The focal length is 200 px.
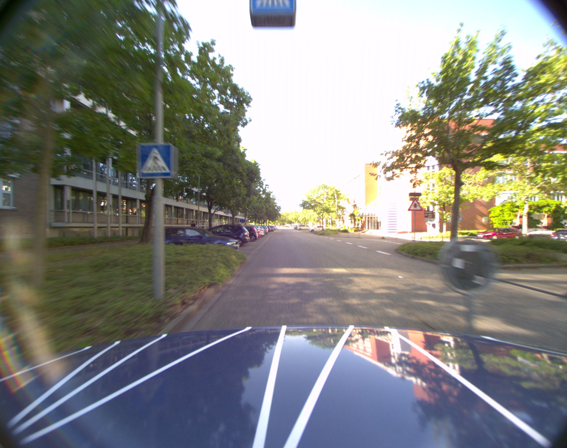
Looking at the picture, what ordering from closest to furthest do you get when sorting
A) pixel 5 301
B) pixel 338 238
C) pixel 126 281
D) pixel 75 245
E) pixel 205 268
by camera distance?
1. pixel 5 301
2. pixel 126 281
3. pixel 205 268
4. pixel 75 245
5. pixel 338 238

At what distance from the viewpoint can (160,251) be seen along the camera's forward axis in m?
7.37

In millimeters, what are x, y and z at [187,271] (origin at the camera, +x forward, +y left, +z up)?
(5171, 2529, -1177)

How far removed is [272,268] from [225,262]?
6.23 ft

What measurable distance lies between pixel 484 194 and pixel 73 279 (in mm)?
26062

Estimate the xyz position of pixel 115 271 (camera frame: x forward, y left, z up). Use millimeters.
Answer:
(4953, 4214, -1124)

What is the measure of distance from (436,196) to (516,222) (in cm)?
2269

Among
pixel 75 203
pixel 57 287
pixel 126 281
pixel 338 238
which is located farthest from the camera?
pixel 338 238

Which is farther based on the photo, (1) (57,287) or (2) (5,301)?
(1) (57,287)

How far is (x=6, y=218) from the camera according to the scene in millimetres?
12754

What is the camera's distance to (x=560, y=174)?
11.5 meters

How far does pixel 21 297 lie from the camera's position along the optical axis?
10.2 ft

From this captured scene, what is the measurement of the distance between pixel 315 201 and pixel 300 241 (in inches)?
796

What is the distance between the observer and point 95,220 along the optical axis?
1323 centimetres

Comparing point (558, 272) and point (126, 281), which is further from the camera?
point (558, 272)

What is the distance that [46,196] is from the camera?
588 inches

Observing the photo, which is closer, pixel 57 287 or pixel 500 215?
pixel 57 287

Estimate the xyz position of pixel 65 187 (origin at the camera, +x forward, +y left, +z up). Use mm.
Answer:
(15343, 16903, 2959)

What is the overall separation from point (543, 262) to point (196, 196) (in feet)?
80.3

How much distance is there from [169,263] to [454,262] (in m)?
6.06

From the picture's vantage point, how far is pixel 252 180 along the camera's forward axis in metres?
11.9

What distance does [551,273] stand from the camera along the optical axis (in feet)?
21.7

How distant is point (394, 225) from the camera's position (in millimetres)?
31943
